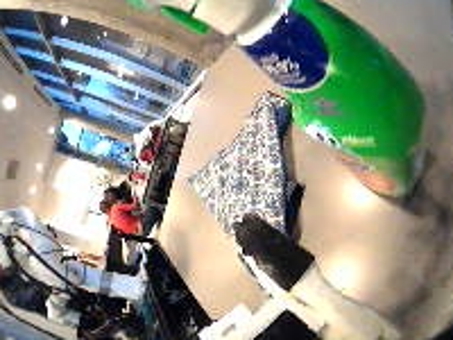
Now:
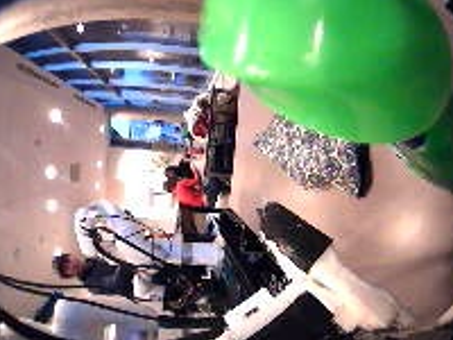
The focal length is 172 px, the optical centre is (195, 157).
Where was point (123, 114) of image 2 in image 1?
[77, 121]
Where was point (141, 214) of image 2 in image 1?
[71, 230]
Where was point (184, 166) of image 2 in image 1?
[125, 189]
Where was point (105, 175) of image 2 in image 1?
[43, 180]
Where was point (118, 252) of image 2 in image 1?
[31, 268]
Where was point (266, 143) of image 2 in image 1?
[200, 182]
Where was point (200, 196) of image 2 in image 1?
[135, 222]
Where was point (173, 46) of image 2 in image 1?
[144, 68]
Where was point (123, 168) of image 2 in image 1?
[62, 178]
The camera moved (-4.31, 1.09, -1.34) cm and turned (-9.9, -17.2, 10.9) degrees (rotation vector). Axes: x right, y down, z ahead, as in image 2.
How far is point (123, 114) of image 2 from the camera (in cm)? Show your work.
Same point in image 1: (77, 121)
Lens distortion: too large to triangulate
Estimated depth ~ 609.5 cm
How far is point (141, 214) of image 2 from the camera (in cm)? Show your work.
Same point in image 1: (71, 230)
Lens distortion: too large to triangulate
Estimated depth ~ 609.7 cm
